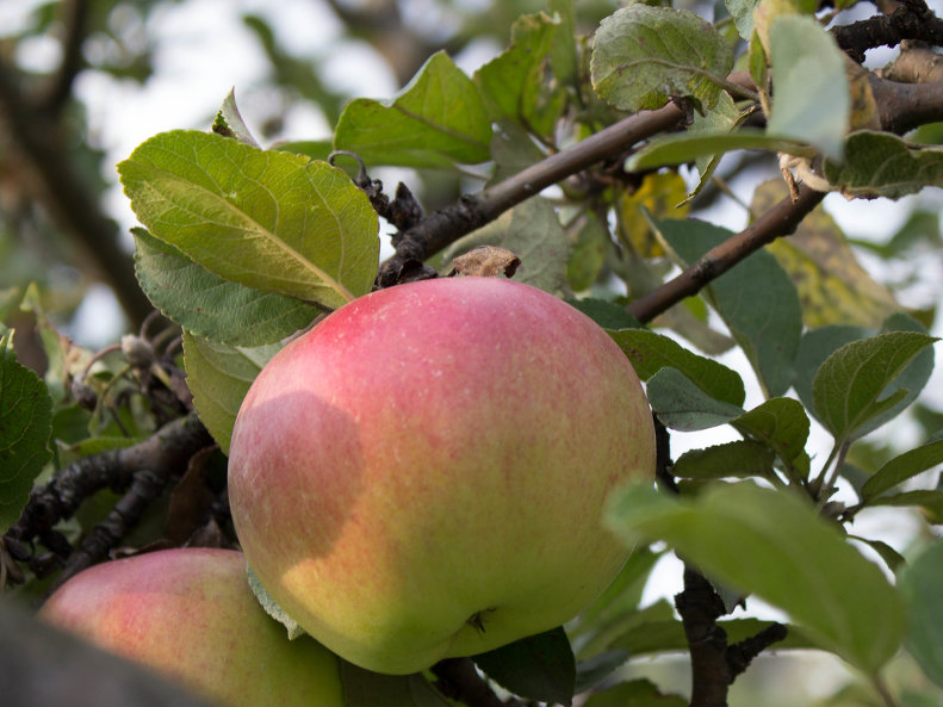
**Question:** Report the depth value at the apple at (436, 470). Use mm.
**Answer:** approximately 318 mm

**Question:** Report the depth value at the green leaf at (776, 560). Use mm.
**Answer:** approximately 264 mm

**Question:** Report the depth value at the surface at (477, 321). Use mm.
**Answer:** approximately 332 mm

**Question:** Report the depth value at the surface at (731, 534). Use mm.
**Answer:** approximately 260 mm

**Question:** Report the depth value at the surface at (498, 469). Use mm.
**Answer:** approximately 318 mm

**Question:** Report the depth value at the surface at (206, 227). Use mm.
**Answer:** approximately 358 mm

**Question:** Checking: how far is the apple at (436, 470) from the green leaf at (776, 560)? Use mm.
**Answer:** approximately 78 mm

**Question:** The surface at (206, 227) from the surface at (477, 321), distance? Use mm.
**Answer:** approximately 67 mm

